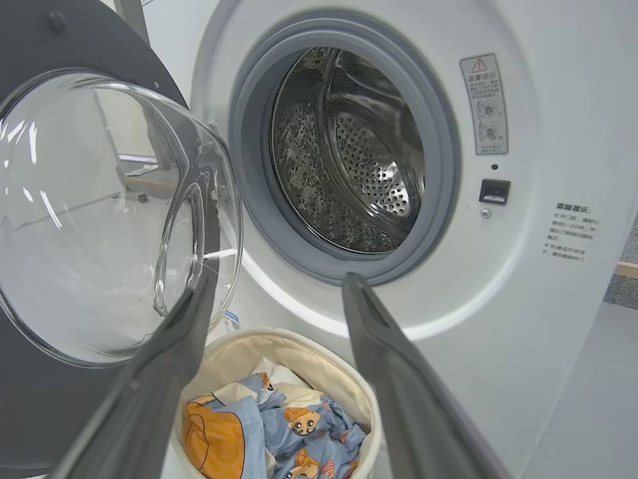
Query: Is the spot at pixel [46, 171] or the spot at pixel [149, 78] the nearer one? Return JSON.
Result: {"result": "spot at pixel [46, 171]"}
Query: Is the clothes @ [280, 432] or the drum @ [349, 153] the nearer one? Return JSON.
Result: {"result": "clothes"}
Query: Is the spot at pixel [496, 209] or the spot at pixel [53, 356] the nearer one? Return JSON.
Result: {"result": "spot at pixel [53, 356]"}
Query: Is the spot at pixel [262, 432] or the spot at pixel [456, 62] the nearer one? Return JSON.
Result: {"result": "spot at pixel [456, 62]"}
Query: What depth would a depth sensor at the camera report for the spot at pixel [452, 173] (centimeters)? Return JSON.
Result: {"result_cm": 32.6}
